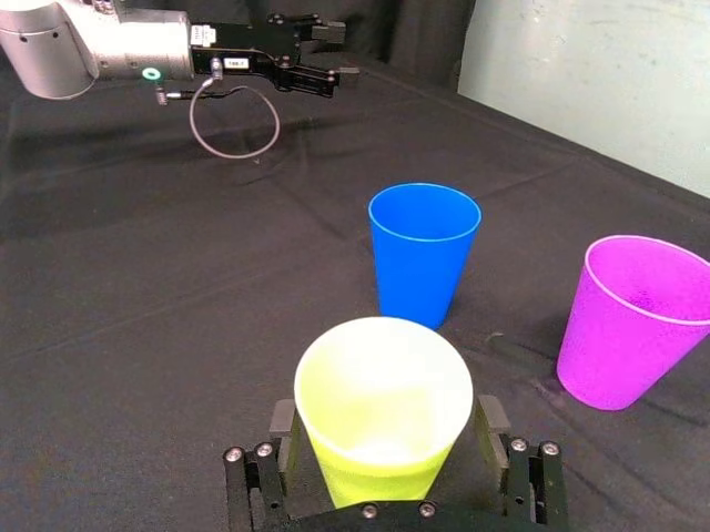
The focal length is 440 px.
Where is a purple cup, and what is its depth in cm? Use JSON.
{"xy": [632, 321], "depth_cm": 19.3}
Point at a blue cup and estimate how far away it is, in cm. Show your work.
Pixel: (424, 249)
Opposite edges: (371, 238), (464, 265)
Apparent size = √((464 − 371)² + (265 − 238)²) = 97 px
Physical size ≈ 5.5 cm
Depth = focal length × physical size / apparent size = 440 × 5.5 / 97 = 24.9 cm
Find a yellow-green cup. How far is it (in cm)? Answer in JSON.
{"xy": [383, 411], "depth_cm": 18.5}
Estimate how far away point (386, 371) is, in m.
0.178
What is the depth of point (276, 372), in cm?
26.3
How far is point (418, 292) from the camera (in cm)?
25.5
